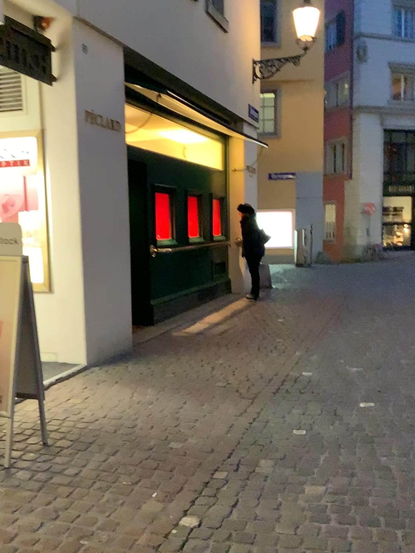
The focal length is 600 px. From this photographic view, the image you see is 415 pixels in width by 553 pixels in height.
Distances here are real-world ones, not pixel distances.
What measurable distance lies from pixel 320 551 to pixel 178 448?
4.27ft

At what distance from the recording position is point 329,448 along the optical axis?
11.2 ft

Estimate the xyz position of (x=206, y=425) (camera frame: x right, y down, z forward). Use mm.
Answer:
(-7, 964, 3906)

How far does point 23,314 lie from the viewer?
3489 mm

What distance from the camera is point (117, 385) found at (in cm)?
474

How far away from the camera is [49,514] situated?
2729 mm

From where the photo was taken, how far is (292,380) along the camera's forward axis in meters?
4.85

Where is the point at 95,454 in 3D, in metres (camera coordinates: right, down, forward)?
(-0.64, 1.01, 3.41)

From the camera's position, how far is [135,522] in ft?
8.76

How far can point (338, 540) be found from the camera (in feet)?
8.01

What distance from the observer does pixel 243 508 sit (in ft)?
9.07

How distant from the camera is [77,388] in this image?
15.2 ft

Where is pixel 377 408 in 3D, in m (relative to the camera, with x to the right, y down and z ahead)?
(1.13, 0.88, 4.06)
